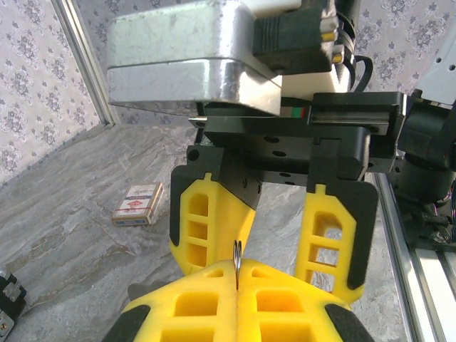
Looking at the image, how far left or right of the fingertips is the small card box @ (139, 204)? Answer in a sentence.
Laterally, the small card box @ (139, 204) lies away from the gripper tips by 151 mm left.
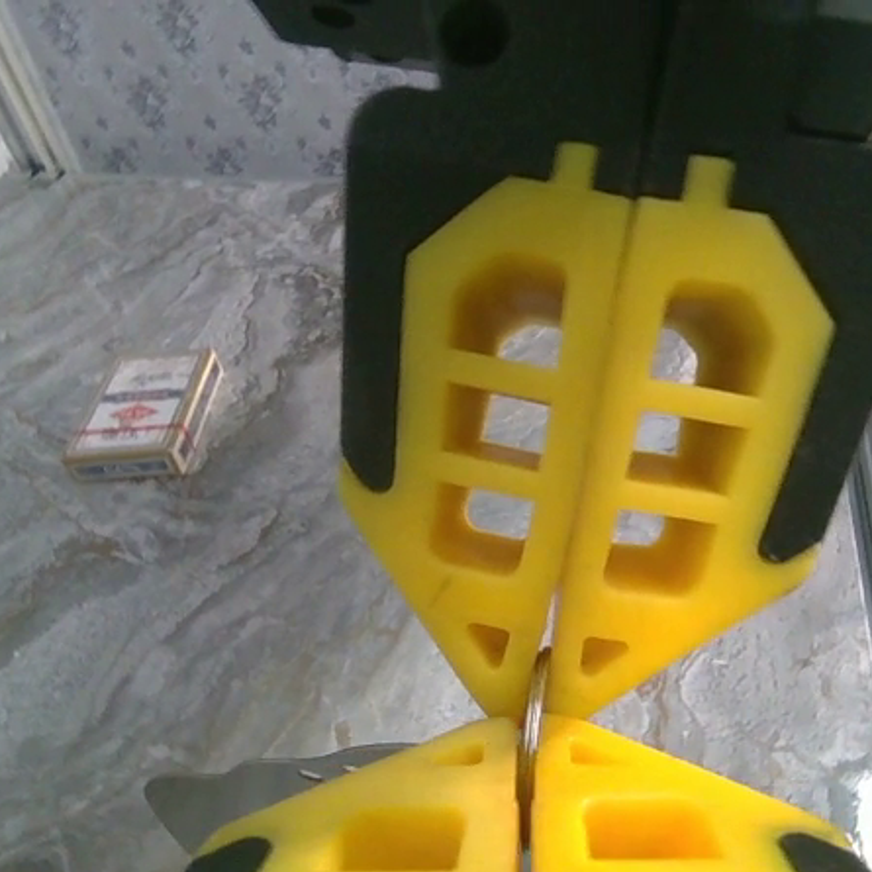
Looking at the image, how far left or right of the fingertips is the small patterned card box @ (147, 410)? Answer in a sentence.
Laterally, the small patterned card box @ (147, 410) lies away from the gripper tips by 198 mm left.
